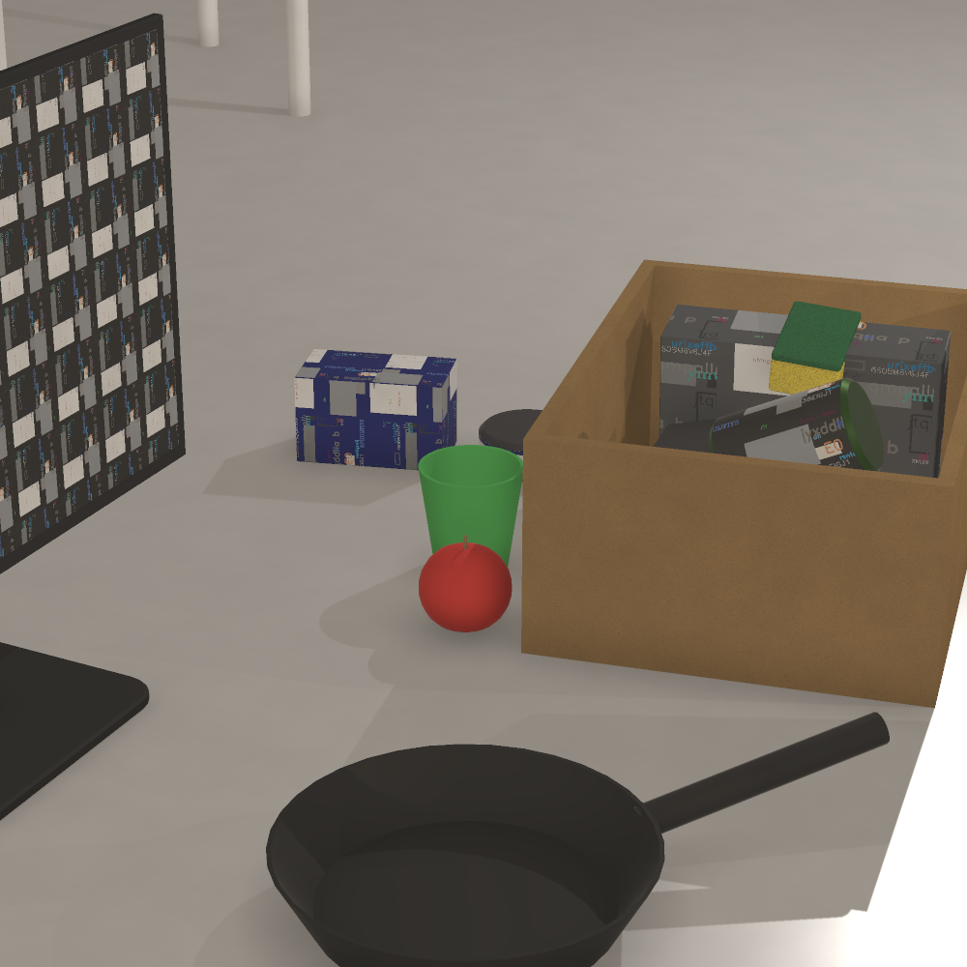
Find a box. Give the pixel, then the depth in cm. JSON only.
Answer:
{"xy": [374, 408], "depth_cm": 209.1}

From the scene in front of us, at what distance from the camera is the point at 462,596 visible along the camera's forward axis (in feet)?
5.91

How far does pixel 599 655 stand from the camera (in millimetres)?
1791

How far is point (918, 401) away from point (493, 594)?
0.39m

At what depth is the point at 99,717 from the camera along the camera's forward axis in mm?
1700

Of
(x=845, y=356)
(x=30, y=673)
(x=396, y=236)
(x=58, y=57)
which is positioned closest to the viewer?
(x=58, y=57)

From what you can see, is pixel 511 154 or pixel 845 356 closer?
pixel 845 356

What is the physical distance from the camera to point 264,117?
3.10m

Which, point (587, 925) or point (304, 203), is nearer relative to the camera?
point (587, 925)

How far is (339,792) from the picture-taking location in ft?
5.13

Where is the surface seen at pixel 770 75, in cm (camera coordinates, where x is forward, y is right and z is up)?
(328.9, 38.1, 54.2)

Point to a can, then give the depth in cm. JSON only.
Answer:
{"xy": [806, 428], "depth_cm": 177.6}

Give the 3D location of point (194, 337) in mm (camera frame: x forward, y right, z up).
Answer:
(2395, -279, 141)

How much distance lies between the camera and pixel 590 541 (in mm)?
1756

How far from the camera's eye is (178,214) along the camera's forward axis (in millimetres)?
2746

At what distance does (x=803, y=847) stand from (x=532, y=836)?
17.2cm

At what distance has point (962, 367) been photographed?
6.690 ft

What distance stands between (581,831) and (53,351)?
19.21 inches

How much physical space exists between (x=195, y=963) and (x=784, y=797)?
412 millimetres
